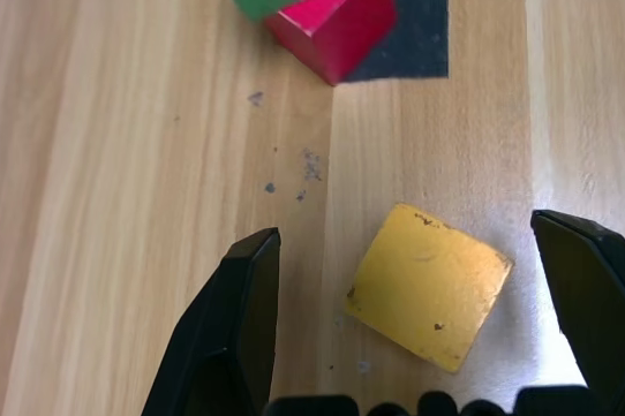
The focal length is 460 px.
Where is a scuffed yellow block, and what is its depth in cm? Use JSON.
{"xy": [429, 282], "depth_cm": 13.2}
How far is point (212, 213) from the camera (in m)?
0.19
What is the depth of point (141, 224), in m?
0.20
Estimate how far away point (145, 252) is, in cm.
19.1
